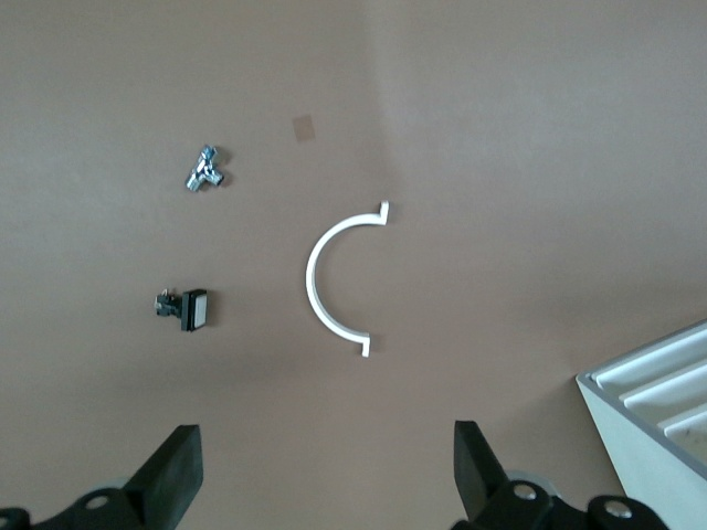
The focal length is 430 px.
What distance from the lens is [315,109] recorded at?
52.6 cm

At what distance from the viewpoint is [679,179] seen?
0.535 metres

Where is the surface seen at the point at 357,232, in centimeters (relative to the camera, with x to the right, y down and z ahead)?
(0.0, -4.8, 54.8)

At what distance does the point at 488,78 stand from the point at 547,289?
10.88 inches

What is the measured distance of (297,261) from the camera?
1.818ft

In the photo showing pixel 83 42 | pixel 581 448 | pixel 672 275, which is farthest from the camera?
pixel 581 448

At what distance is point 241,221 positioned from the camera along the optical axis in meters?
0.547

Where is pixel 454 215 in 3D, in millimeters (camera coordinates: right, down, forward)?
(124, -69, 544)

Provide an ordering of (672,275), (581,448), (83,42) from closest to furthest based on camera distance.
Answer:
(83,42)
(672,275)
(581,448)

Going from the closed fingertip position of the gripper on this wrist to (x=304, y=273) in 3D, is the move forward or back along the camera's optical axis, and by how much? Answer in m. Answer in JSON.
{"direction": "forward", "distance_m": 0.392}

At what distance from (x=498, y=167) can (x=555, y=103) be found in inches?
4.01

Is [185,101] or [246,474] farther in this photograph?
[246,474]

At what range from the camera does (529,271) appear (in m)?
0.554

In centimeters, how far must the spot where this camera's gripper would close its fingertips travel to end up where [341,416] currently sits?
44.4

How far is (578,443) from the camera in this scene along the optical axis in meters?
0.589

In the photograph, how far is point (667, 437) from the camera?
405mm

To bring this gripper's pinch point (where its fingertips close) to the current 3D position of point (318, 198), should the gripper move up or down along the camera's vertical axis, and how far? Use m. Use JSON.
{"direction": "up", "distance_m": 0.153}

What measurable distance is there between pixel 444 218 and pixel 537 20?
25.9cm

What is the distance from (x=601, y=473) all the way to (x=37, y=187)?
849 mm

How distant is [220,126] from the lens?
0.530 m

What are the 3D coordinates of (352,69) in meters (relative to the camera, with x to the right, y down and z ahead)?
(-0.005, -0.244, 0.518)

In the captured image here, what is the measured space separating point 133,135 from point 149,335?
0.850 ft

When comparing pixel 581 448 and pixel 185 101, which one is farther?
pixel 581 448

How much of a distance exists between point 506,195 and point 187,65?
427mm

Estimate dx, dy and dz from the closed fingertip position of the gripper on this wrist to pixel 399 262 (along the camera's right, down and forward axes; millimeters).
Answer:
(65, -72, 389)

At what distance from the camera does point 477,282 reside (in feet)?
1.825
